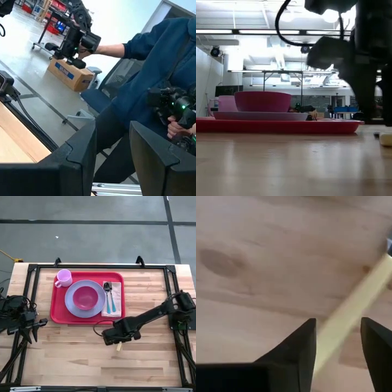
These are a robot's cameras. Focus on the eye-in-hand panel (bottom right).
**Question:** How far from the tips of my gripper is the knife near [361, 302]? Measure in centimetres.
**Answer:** 3.2

